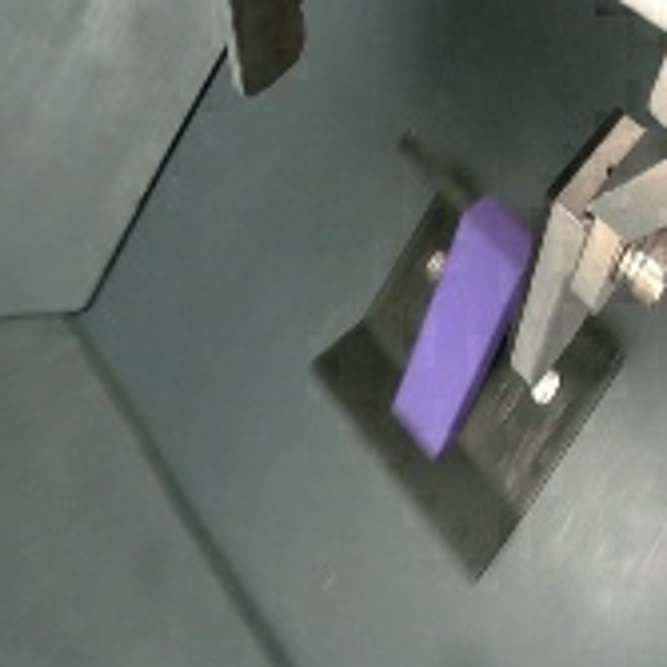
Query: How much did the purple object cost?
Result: I can't tell from the photo.
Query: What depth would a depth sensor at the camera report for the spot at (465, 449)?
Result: ~33.2 centimeters
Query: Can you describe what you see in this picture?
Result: A purple block rests on a dark, angled metal piece with shiny bolts, set on a grey-green surface, with parts of a metal gripper at the top and right edges.
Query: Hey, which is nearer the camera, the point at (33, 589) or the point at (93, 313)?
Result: The point at (33, 589)
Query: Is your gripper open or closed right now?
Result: It looks open.
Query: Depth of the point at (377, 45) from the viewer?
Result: ~37.6 centimeters
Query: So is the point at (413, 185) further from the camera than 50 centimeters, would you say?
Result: Nope
